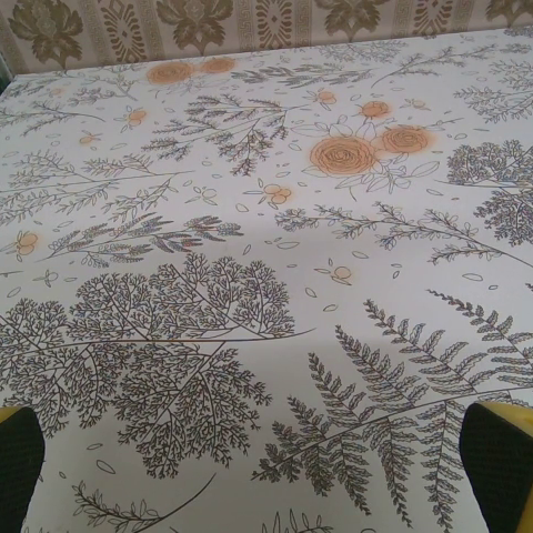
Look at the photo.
how far ahead of the gripper tips is the sheet at (249, 272) along its axis
Answer:
about 12 centimetres
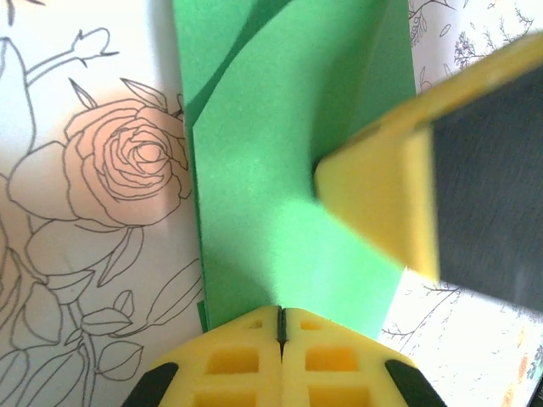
how far ahead of the gripper tips is the green sheet at (316, 68) along its axis
Answer:
about 3 centimetres
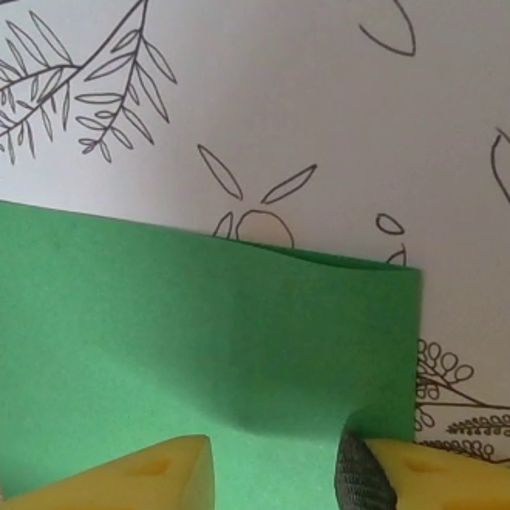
how far ahead of the gripper tips is the green paper sheet at (119, 337) along its axis
Answer:
about 2 centimetres
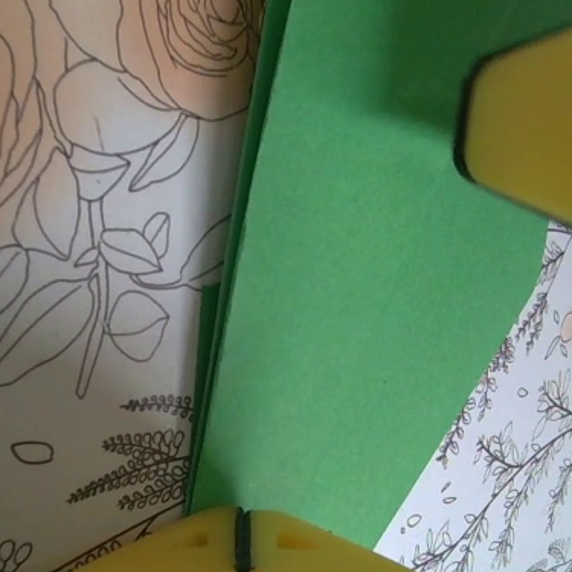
how far ahead of the gripper tips is the green sheet at (382, 279) along its axis
Answer:
about 3 centimetres
